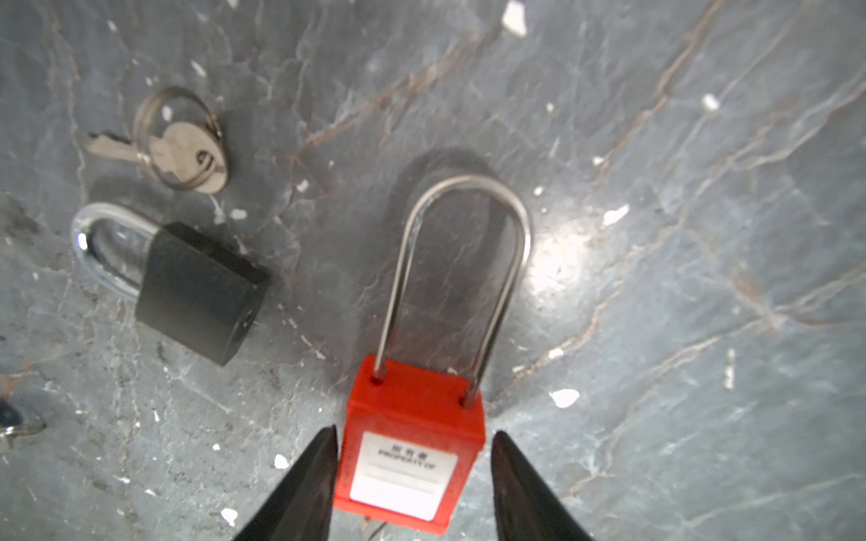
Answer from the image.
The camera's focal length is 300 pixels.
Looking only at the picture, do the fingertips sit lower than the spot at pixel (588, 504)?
No

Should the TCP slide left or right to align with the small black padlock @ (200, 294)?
Left

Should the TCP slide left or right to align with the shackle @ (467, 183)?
Right

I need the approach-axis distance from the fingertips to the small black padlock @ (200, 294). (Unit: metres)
0.01 m

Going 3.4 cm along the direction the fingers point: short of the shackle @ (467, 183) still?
No

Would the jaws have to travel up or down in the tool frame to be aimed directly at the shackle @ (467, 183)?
Up

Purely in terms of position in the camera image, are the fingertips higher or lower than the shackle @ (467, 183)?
Lower

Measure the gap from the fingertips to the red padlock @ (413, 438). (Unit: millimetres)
15 mm

